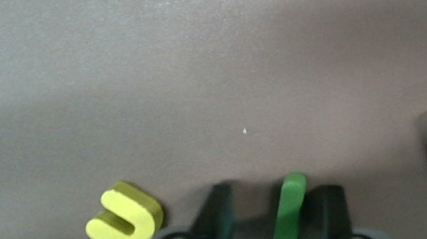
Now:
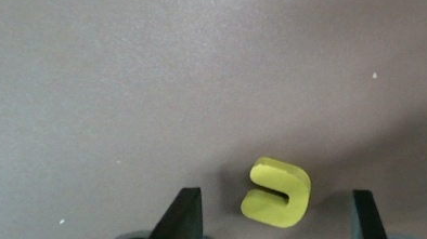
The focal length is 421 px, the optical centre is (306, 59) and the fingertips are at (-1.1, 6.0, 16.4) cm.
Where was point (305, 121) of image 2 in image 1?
[171, 158]
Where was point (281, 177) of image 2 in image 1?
[131, 207]
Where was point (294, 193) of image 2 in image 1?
[140, 225]
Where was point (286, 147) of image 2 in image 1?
[146, 178]
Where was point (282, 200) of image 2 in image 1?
[128, 229]
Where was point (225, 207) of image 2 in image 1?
[72, 221]
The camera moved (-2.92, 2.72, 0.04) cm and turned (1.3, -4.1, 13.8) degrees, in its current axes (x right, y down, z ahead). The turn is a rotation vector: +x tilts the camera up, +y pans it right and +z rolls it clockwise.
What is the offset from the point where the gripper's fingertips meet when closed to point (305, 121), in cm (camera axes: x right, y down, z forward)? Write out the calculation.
Match in image 1: (171, 158)
Lens distortion: small
Without the rotation = (171, 158) rotated by (-1.3, 4.1, -13.8) degrees = (231, 192)
Shift in x = 231 - 305 = -74 px
Pixels from centre = 231 - 306 = -75 px
Depth = (focal length * move right - pixels from centre * move ahead) / shift = (421 * (-2.92) - (-75) * 0.04) / (-74) = (-1229.32 - (-3)) / (-74) = -1226.32 / (-74) = 16.6 cm
Right of the camera = (x - centre x) * depth / focal length = (305 - 306) * 16.6 / 421 = 0.0 cm
Down from the camera = (y - centre y) * depth / focal length = (121 - 59) * 16.6 / 421 = 2.4 cm
From the fingertips = (right, down, depth) - fingertips = (0.0, 2.4, 16.6) - (-1.1, 6.0, 16.4) = (1.1, -3.6, 0.2) cm
Between the fingers? no
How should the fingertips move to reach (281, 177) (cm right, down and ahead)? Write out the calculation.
Match in image 1: (131, 207)
Lens distortion: small
Without the rotation = (131, 207) rotated by (-1.3, 4.1, -13.8) degrees = (204, 248)
Shift in x = 204 - 281 = -77 px
Pixels from centre = 204 - 306 = -102 px
Depth = (focal length * move right - pixels from centre * move ahead) / shift = (421 * (-2.92) - (-102) * 0.04) / (-77) = (-1229.32 - (-4.08)) / (-77) = -1225.24 / (-77) = 15.9 cm
Right of the camera = (x - centre x) * depth / focal length = (281 - 306) * 15.9 / 421 = -0.9 cm
Down from the camera = (y - centre y) * depth / focal length = (177 - 59) * 15.9 / 421 = 4.5 cm
From the fingertips = (right, down, depth) - fingertips = (-0.9, 4.5, 15.9) - (-1.1, 6.0, 16.4) = (0.2, -1.5, -0.5) cm
Between the fingers? maybe
